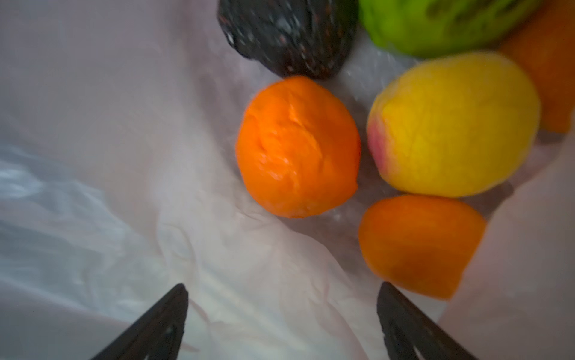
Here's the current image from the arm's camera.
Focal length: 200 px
The gripper is lined up with the fruit near (454, 119) once it moves 6.9 centimeters to the right and 7.2 centimeters up.
The alignment correction needed for the tangerine near (420, 234) in the gripper frame is 6.4 centimeters to the right and 2.3 centimeters up.
The axial distance from the jaws to the tangerine near (420, 234) is 1.2 centimeters.
